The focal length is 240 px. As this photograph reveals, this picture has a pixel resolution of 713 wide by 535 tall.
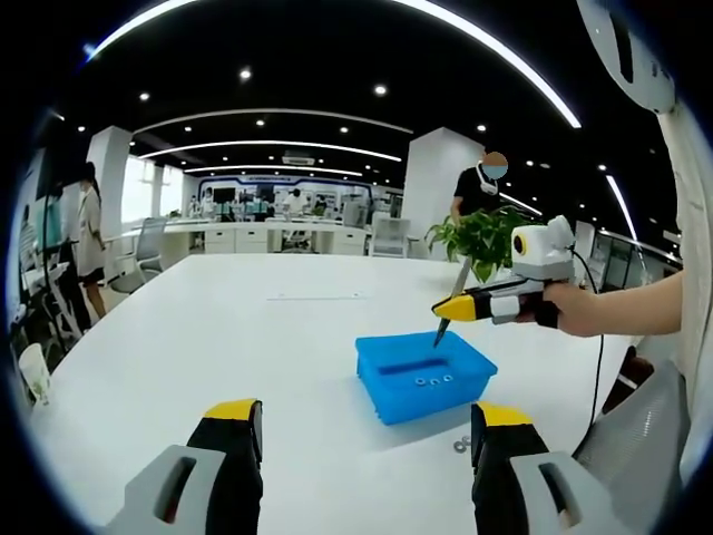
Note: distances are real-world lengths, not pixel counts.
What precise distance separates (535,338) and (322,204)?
5.246m

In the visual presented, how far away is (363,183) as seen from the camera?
16.633ft

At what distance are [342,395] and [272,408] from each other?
0.092 meters

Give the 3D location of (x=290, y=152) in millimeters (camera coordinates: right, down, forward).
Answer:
(-1863, -3248, 4653)

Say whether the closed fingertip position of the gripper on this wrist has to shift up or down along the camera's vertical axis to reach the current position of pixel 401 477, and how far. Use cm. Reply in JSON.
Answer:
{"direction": "down", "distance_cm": 12.1}

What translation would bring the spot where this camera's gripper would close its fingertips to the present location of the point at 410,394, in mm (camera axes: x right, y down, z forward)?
(40, 50, 110)

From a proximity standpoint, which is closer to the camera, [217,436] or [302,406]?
[217,436]

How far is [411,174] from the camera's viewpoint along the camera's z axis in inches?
136.21

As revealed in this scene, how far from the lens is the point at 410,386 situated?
30.7cm

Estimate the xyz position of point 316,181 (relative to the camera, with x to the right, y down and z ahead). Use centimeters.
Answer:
(-120.4, -250.7, 494.1)

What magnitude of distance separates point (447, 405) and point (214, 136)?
5.515 m

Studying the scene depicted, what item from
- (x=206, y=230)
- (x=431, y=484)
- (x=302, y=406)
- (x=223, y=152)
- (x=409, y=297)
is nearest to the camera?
(x=431, y=484)

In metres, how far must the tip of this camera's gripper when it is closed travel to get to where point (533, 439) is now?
0.081

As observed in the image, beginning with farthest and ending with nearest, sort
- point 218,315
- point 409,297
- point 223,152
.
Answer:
point 223,152 → point 409,297 → point 218,315

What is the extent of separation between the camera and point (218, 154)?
427.5cm

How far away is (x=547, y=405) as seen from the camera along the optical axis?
0.257m

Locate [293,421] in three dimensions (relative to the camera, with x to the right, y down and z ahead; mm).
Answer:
(-84, 148, 224)

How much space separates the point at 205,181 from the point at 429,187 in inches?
227.02

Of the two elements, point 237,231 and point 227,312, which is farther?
point 237,231

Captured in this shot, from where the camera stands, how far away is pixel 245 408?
0.275 ft

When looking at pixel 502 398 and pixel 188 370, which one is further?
pixel 502 398

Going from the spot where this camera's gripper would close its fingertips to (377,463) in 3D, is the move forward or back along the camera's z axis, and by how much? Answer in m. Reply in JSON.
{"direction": "forward", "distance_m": 0.072}

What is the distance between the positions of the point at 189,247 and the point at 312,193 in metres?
3.000

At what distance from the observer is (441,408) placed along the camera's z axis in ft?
0.855

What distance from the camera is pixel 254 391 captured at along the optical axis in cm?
25.5

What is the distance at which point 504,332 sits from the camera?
1.661 ft
